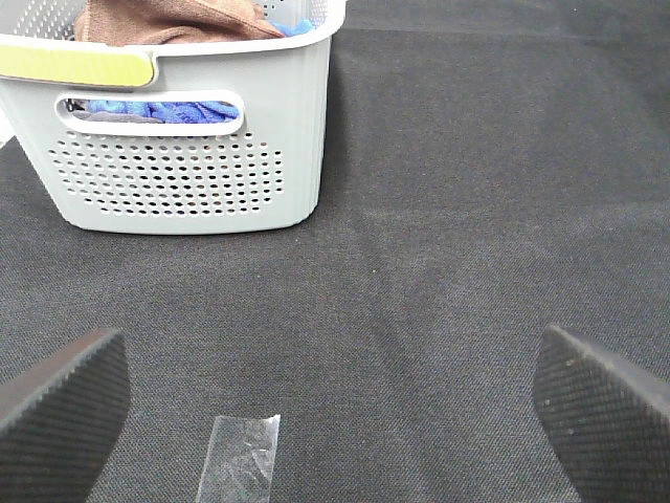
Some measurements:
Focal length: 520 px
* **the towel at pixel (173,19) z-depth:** 47 cm
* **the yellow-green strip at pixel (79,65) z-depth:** 28 cm
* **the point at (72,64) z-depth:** 28 cm
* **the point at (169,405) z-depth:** 34 cm
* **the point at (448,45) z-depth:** 66 cm
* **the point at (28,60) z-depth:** 28 cm
